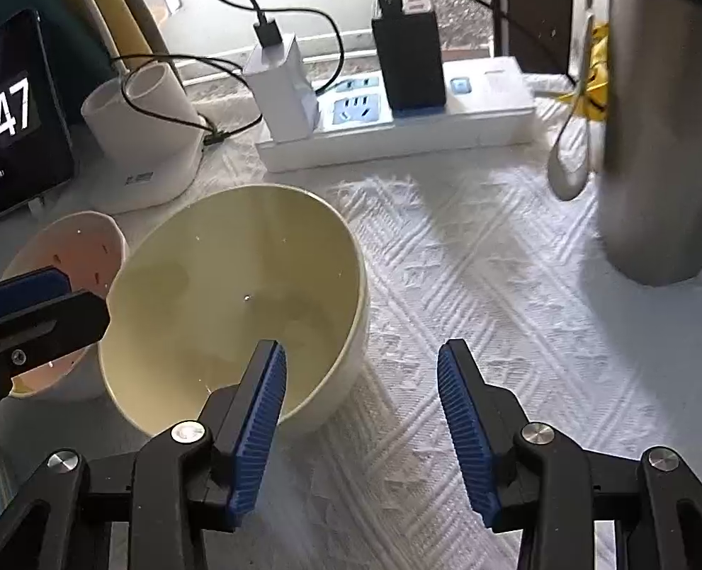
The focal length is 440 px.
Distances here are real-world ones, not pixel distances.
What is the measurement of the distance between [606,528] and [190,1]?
7.216 ft

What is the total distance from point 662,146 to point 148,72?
348 mm

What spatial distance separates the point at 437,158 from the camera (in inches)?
10.46

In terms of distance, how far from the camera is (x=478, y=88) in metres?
0.26

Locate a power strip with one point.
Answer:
(400,120)

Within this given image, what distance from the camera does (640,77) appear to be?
0.12 m

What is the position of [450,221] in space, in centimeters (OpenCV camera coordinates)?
(5.6, -3.5, 23.9)

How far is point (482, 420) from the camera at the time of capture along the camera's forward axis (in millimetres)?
87

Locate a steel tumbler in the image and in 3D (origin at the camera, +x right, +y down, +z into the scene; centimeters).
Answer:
(691, 91), at (11.3, -6.0, 10.0)

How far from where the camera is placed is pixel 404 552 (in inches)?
6.15

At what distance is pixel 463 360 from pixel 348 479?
0.10 meters

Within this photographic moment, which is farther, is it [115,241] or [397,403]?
[115,241]

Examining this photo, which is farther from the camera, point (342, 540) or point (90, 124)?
point (90, 124)

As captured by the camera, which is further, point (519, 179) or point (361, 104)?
point (361, 104)

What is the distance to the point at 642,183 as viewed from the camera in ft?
0.49

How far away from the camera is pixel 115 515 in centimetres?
6.7

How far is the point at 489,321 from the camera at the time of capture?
20.3cm

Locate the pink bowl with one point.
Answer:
[73, 247]

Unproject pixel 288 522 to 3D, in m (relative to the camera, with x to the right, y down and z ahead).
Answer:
(-0.028, 0.107, 0.173)

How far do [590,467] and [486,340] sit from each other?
5.18 inches
